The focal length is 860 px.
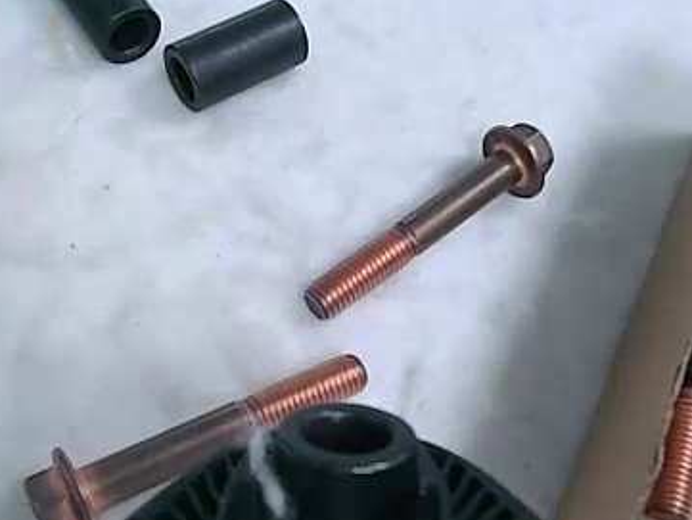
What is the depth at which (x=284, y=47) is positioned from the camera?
0.231 metres

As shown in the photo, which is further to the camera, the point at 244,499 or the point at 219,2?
the point at 219,2

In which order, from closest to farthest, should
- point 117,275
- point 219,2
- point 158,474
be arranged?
1. point 158,474
2. point 117,275
3. point 219,2

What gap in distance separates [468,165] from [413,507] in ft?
0.452

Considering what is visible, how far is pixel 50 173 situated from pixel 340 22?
9.6 centimetres

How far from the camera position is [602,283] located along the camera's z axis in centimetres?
22.7

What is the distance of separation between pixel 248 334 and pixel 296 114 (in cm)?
6.8

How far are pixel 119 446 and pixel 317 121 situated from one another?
103mm

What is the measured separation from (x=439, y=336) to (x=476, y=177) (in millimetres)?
43

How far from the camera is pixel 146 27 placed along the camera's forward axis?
23.3 cm

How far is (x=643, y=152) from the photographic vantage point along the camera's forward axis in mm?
254

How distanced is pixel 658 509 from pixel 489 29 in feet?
0.502

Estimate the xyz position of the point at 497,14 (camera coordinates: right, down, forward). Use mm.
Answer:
(47, -75, 274)

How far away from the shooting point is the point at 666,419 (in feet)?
0.509

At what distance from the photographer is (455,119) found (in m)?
0.248

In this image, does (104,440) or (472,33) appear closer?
(104,440)

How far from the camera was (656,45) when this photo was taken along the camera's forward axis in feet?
0.915

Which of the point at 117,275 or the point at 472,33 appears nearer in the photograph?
the point at 117,275

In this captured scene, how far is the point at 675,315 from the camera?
0.598 feet

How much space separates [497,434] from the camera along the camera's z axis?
0.656ft

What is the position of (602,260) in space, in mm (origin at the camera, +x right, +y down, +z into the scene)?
(69, 0, 231)

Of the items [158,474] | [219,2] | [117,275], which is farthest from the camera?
[219,2]

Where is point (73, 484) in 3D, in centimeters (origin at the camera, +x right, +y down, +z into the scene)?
(-5.3, 4.4, 16.9)
